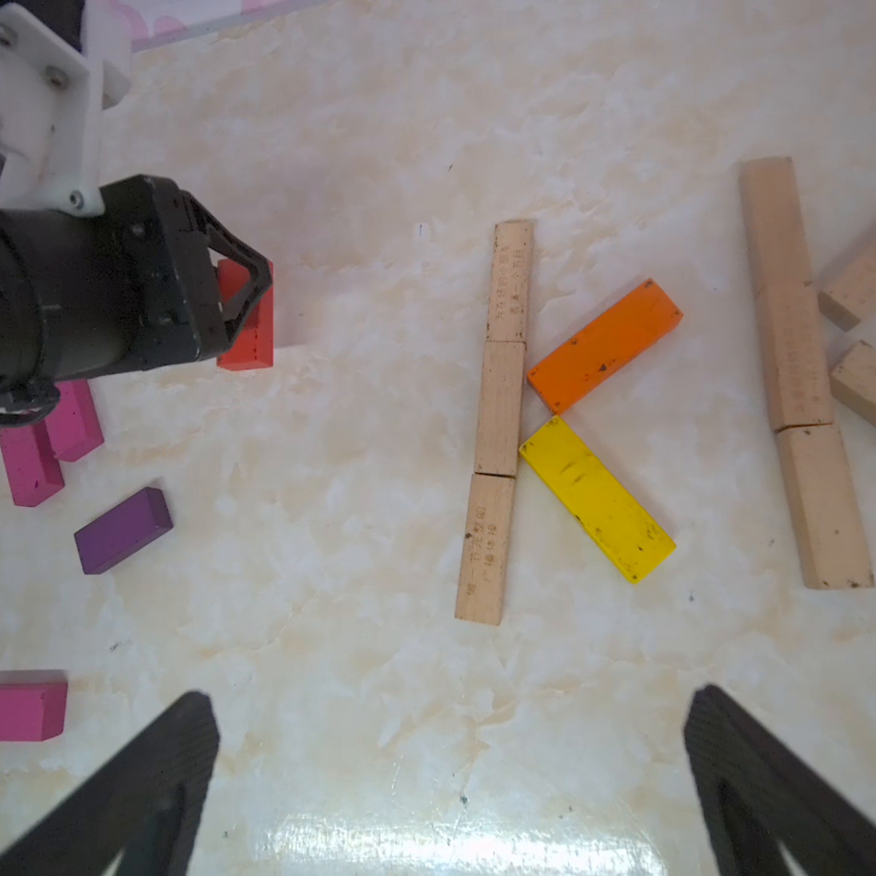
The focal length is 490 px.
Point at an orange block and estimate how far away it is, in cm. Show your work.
Position in the image: (634, 323)
Edge pixels: (540, 396), (668, 297)
Apparent size = √((668 - 540)² + (396 - 297)²) = 162 px
Actual size ≈ 9.0 cm
Depth = focal length · actual size / apparent size = 490 · 9.0 / 162 = 27.2 cm
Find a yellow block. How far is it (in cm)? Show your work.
Position in the image: (605, 509)
Edge pixels: (576, 518), (617, 480)
Apparent size = √((617 - 576)² + (518 - 480)²) = 56 px
Actual size ≈ 2.9 cm
Depth = focal length · actual size / apparent size = 490 · 2.9 / 56 = 25.4 cm
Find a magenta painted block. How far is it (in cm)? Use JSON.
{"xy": [12, 713], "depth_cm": 30.8}
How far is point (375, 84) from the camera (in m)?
0.378
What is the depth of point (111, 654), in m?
0.320
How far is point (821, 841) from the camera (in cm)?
6.2
